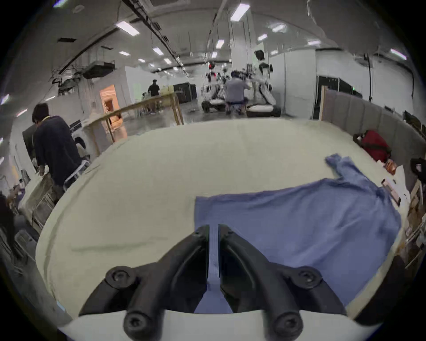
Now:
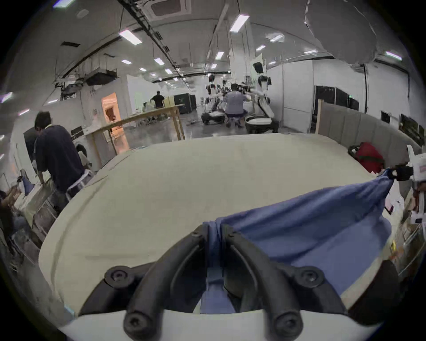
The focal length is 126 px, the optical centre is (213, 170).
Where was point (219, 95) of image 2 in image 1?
[219, 83]
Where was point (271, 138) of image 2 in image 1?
[272, 122]
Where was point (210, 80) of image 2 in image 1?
[210, 68]
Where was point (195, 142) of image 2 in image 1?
[193, 126]
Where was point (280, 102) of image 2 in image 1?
[282, 91]
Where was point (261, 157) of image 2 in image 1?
[264, 140]
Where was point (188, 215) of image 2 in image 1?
[181, 201]
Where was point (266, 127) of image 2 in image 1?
[267, 114]
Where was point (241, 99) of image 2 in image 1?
[242, 86]
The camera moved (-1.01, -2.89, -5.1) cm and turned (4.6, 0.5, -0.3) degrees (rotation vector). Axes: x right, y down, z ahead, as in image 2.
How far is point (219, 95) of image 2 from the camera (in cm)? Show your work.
In image 1: (219, 83)
Lens distortion: too large to triangulate
Depth by eye ≈ 315.5 cm
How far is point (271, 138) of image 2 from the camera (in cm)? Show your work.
In image 1: (272, 122)
Lens distortion: too large to triangulate
Depth by eye ≈ 89.8 cm
